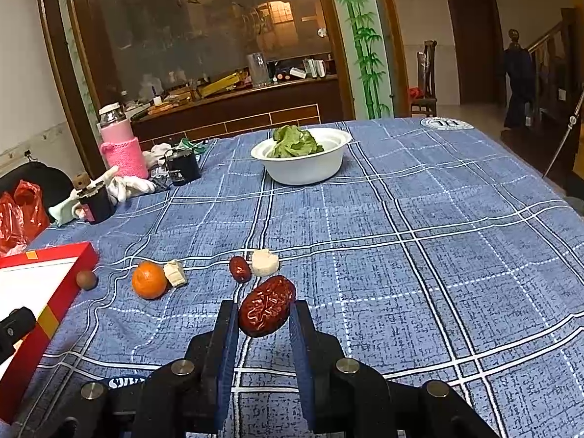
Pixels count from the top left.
Question: How far away from the viewer does the loose orange at [149, 280] sit?
(A) 17.5cm
(B) 26.3cm
Answer: B

Question: I need the width of the wrinkled date at [266, 306].
(A) 3.2cm
(B) 9.2cm
(C) 1.9cm
(D) 5.4cm
Answer: C

Question: Estimate depth: the wrinkled date at [266, 306].
(A) 11.9cm
(B) 18.0cm
Answer: A

Question: I need the actual distance from the wrinkled date at [266, 306] to the loose orange at [149, 280], not the on-screen one.
(A) 17.9cm
(B) 61.2cm
(C) 26.9cm
(D) 40.6cm
Answer: A

